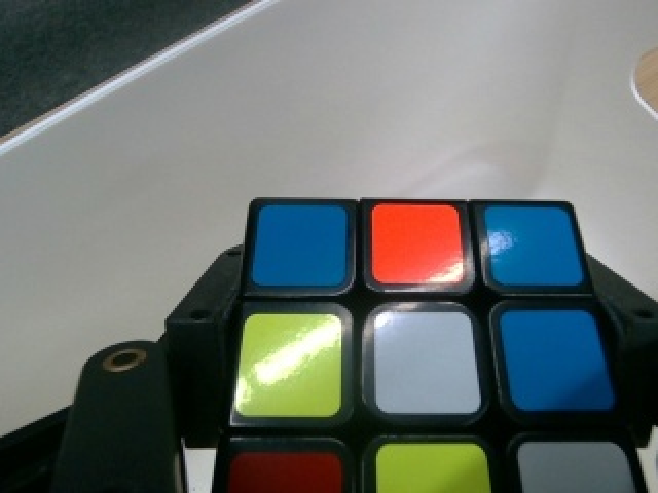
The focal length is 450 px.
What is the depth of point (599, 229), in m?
0.218
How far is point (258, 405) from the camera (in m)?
0.066
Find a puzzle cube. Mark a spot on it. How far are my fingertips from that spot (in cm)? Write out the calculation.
Where the fingertips would meet: pixel (391, 276), depth: about 11.4 cm
Puzzle cube: pixel (416, 350), depth: about 7.0 cm
Forward = object depth - fingertip depth = 7.0 - 11.4 = -4.4 cm
Right of the fingertips: about 0.0 cm
Down from the fingertips: about 0.9 cm
Distance = sqrt(forward^2 + right^2 + down^2) = sqrt((-4.4)^2 + 0.0^2 + 0.9^2) = 4.5 cm
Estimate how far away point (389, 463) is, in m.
0.062
